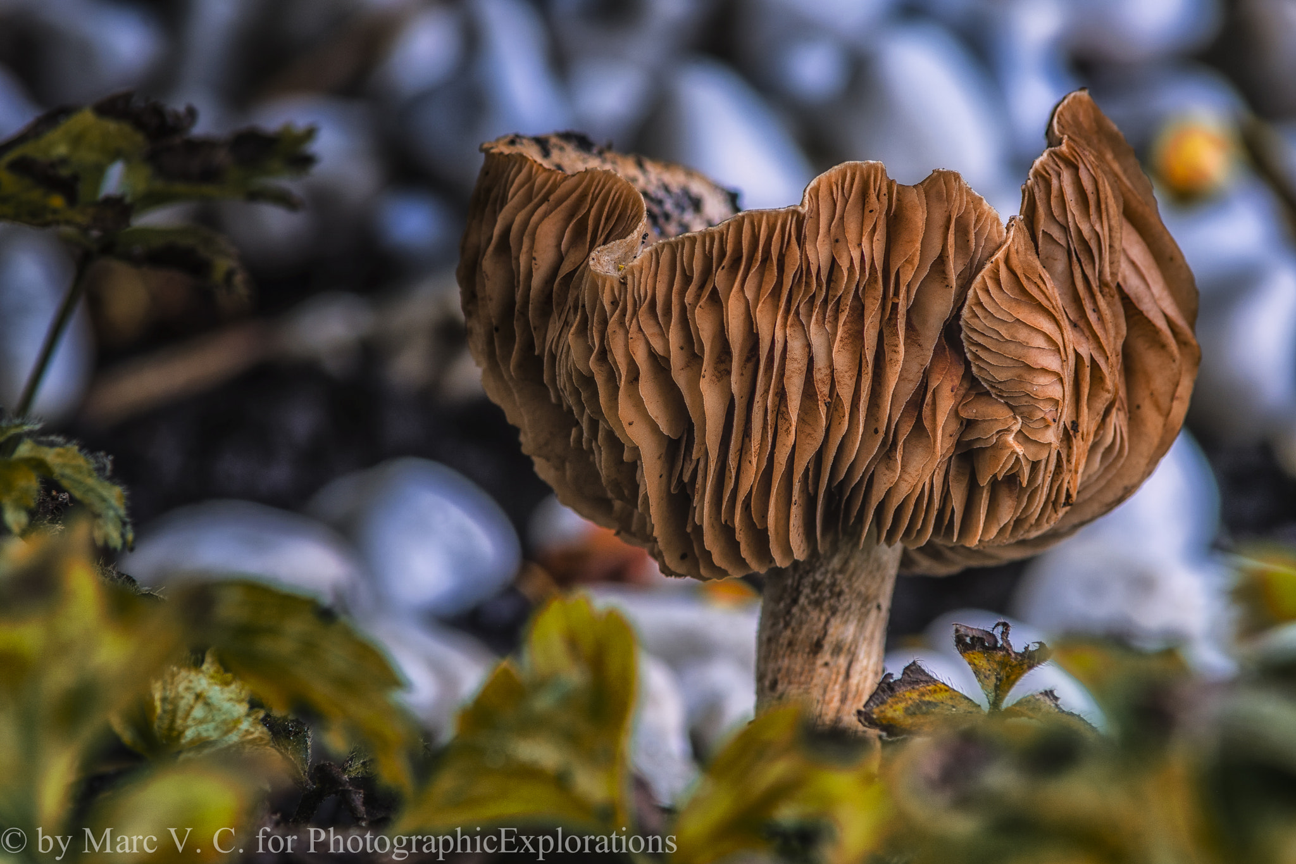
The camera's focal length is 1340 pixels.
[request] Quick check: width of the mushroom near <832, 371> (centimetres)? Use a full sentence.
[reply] The true width of the mushroom near <832, 371> is 6.7 centimetres.
